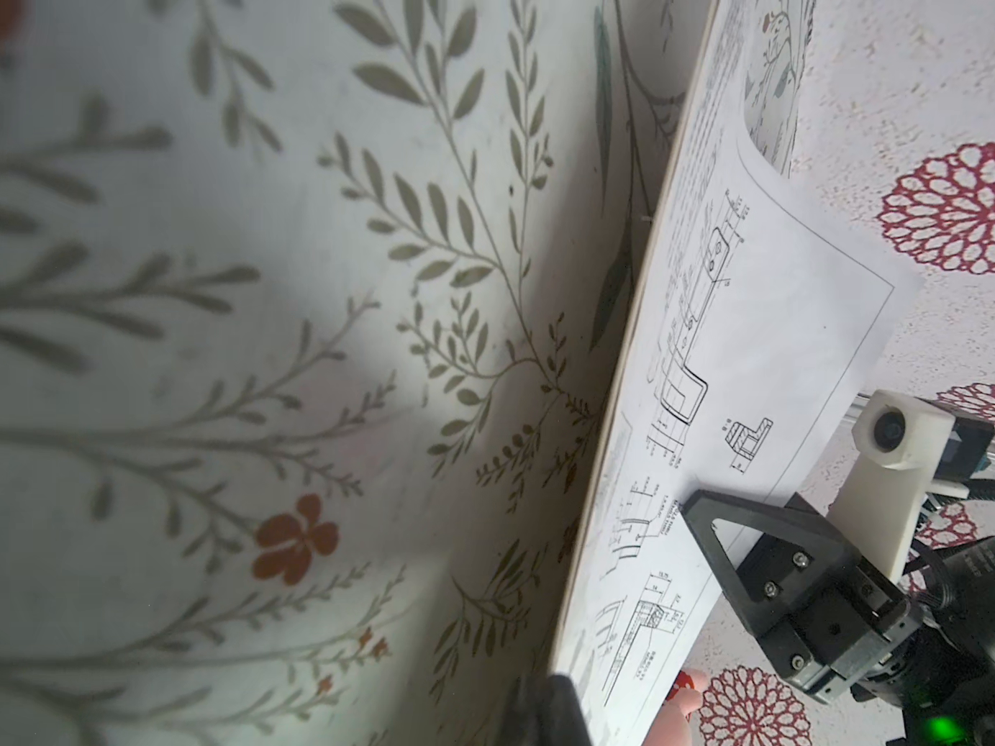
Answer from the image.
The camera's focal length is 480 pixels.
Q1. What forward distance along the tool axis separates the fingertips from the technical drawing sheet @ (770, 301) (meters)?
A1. 0.146 m

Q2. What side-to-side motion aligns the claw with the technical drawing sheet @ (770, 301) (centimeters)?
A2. 9.9 cm right

